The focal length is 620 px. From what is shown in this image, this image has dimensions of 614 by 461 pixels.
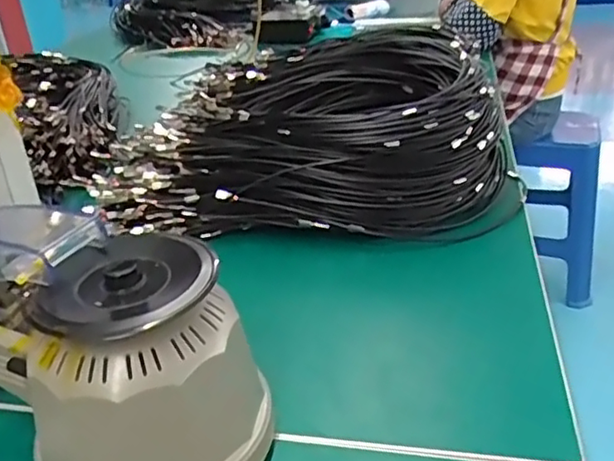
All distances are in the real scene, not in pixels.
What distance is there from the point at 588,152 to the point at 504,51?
376 millimetres

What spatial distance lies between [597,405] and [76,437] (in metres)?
1.790

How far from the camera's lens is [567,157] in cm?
166.4

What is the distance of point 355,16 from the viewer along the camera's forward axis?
1.918 meters

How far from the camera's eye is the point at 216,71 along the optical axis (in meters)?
1.324

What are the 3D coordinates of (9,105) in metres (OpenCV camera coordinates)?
(-0.222, -0.093, 0.461)

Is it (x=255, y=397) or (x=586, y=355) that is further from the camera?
(x=586, y=355)

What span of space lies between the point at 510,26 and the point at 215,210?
3.612ft

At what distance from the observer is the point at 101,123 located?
1012 mm

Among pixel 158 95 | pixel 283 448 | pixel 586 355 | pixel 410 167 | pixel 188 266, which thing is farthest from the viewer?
pixel 586 355

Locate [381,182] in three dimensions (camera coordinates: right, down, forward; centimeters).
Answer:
(8.3, -5.3, 68.9)

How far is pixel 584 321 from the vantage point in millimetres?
1895

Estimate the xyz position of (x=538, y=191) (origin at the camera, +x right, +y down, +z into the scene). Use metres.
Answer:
(0.787, -0.131, 2.105)

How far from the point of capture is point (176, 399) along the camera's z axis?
423 mm

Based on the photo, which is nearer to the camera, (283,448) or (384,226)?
(283,448)

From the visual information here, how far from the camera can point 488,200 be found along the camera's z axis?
79.4 cm

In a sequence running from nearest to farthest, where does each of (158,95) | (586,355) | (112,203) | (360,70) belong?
(112,203) < (360,70) < (158,95) < (586,355)

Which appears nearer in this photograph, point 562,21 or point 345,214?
point 345,214

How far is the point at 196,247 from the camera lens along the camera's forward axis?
0.412 m

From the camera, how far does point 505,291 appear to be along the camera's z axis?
2.038 feet

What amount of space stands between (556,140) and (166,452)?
154.3cm

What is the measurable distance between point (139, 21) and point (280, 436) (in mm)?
1641

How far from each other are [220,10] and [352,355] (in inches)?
71.68
